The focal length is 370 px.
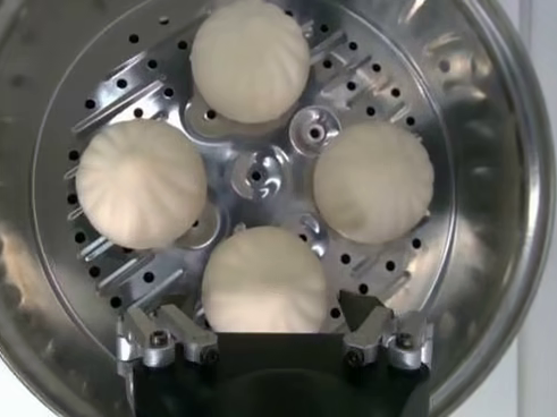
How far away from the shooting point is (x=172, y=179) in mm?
193

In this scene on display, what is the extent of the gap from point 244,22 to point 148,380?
193 millimetres

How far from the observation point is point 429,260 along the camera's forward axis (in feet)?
0.84

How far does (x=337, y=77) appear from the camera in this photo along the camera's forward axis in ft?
0.86

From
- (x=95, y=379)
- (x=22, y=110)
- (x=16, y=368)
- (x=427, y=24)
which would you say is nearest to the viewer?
(x=16, y=368)

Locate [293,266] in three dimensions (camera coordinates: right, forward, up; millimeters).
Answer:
(8, 199, -31)

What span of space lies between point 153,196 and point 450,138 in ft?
0.64

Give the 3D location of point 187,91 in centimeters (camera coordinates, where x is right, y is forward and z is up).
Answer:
(-6.2, 24.8, 8.0)

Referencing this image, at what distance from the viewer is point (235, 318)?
19.1cm

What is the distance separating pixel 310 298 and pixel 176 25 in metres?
0.20

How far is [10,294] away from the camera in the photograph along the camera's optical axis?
6.49 inches

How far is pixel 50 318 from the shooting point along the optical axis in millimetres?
194

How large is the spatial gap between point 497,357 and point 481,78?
14.8 centimetres

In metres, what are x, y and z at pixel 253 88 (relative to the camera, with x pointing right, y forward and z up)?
(-0.015, 0.219, 0.071)

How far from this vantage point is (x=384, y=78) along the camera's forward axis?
26.8 cm

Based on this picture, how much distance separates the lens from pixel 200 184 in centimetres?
20.9

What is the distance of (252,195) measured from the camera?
0.25 meters

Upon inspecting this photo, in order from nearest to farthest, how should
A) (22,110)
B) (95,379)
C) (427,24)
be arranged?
(95,379), (22,110), (427,24)

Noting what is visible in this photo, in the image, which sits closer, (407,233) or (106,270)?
(106,270)

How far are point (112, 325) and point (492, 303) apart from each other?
0.21m

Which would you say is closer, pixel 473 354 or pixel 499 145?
pixel 473 354

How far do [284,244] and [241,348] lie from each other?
69mm

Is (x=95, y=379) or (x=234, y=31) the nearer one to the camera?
(x=95, y=379)
